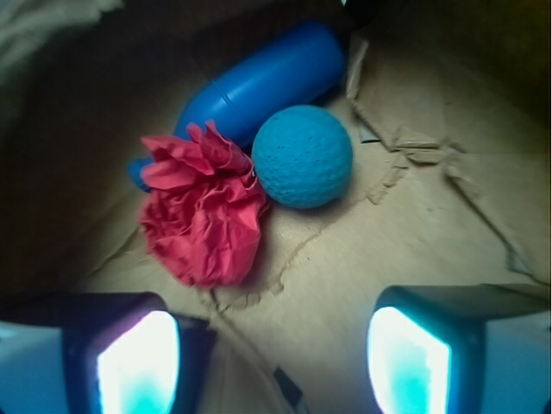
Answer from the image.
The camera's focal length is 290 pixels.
The blue pin at (259, 82): more than 300 mm from the lens or not? -> nope
How far off is the teal ball at (303, 156) from whoever took this picture (mm)? A rough figure will do. Reply in plain English. -> It's 101 mm away.
Looking at this photo, is the spot at (338, 65) or the red paper at (203, 216) farther from where the picture was taken? Reply in plain English. -> Probably the spot at (338, 65).
Now find how far the teal ball at (303, 156) is from the red paper at (203, 216). (in mm) A rough figure will do. Reply in plain English. -> Around 42 mm.
